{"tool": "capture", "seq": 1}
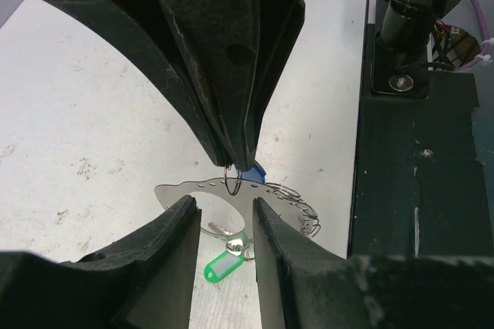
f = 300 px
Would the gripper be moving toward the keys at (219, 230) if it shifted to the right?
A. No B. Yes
A
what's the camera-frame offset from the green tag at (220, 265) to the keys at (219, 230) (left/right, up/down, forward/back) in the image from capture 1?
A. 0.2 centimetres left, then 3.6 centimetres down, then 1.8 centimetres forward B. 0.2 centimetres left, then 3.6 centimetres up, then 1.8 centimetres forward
B
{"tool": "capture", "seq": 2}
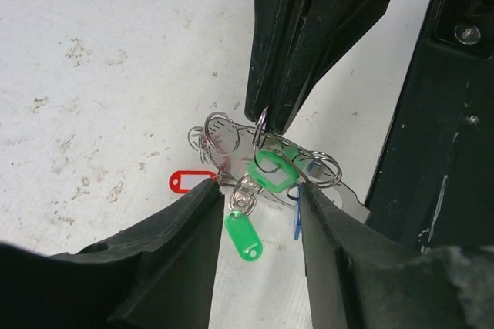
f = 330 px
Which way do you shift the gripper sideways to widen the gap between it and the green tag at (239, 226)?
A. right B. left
A
